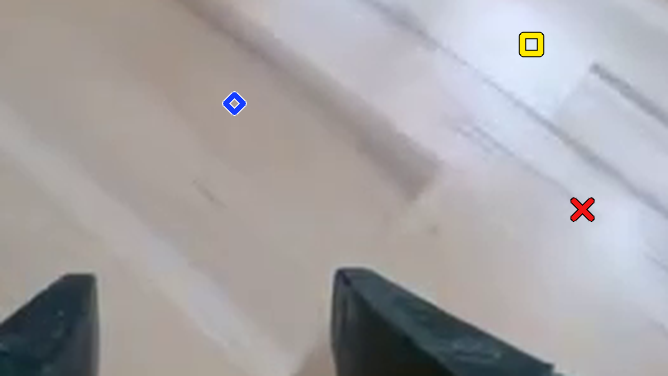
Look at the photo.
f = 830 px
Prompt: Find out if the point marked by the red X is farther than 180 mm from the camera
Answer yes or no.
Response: Yes.

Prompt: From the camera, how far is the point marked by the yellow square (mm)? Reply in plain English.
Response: It's roughly 278 mm from the lens.

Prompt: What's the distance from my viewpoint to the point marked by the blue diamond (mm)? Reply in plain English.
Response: Estimated at 209 mm.

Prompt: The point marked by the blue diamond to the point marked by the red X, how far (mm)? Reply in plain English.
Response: About 96 mm apart.

